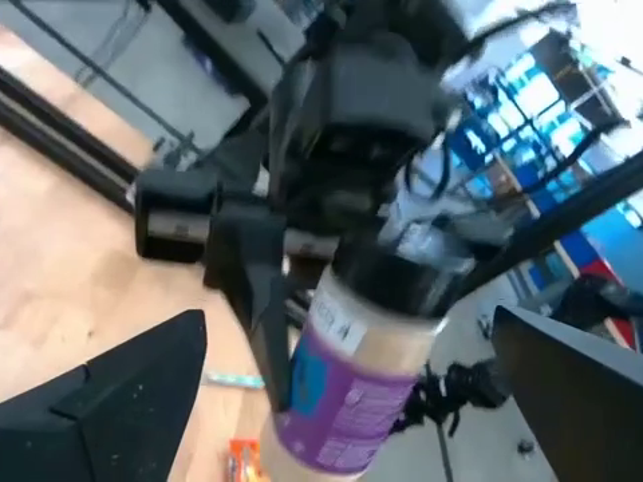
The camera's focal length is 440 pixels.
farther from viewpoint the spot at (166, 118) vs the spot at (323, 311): the spot at (166, 118)
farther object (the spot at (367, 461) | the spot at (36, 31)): the spot at (36, 31)
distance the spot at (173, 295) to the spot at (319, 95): 448 mm
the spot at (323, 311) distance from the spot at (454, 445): 2754 mm
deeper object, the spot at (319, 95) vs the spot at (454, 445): the spot at (454, 445)
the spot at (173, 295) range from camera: 560 mm
